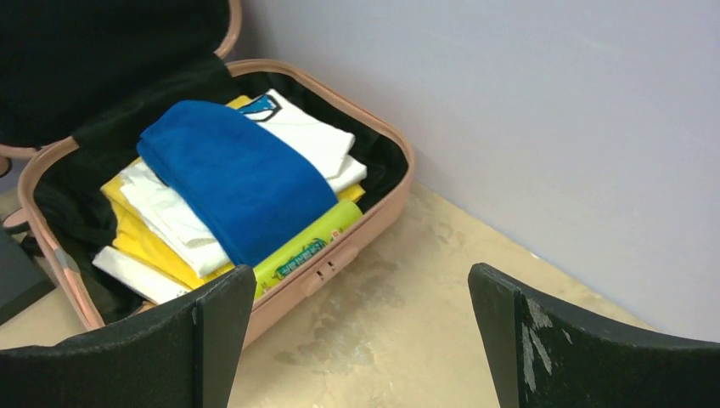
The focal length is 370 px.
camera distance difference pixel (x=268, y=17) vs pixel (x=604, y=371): 56.4 cm
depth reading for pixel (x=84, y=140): 51.4 cm
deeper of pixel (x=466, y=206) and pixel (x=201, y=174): pixel (x=466, y=206)
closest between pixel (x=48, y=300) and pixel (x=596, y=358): pixel (x=596, y=358)
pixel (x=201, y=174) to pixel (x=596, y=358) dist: 46.0 cm
